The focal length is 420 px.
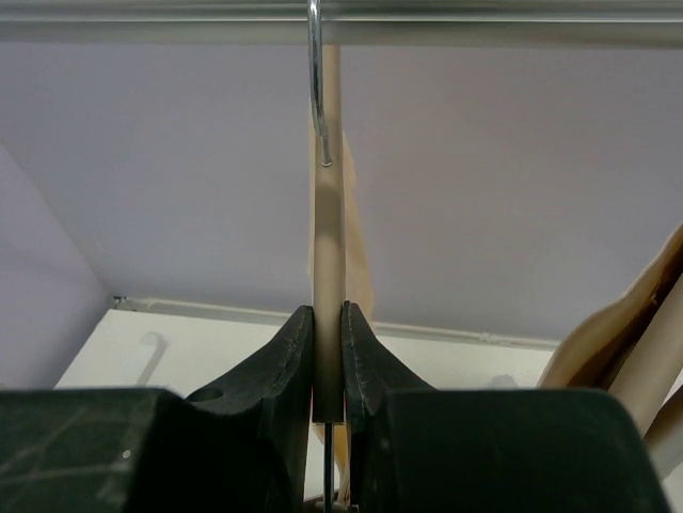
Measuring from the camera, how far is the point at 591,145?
0.378 metres

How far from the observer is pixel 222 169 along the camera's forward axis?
1.584ft

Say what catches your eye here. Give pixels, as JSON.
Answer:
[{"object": "hanger", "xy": [328, 267]}]

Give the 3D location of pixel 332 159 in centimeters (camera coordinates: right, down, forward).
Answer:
(-0.4, -3.7, 15.6)

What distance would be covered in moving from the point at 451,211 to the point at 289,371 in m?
0.401

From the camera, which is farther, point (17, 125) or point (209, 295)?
point (209, 295)

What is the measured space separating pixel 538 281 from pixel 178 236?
47.6 cm

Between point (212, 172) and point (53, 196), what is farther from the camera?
point (53, 196)

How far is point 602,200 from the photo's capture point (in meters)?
0.416

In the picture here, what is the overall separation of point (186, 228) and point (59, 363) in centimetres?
29.2

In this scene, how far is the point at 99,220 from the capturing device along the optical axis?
1.942ft

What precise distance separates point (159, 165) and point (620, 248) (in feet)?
1.741

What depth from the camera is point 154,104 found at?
1.423ft

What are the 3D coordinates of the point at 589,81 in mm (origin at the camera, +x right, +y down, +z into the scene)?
(199, -144, 338)

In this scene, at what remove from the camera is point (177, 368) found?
0.596m

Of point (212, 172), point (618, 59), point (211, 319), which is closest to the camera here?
point (618, 59)

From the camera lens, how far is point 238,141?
449 millimetres

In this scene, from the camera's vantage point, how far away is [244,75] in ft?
1.283
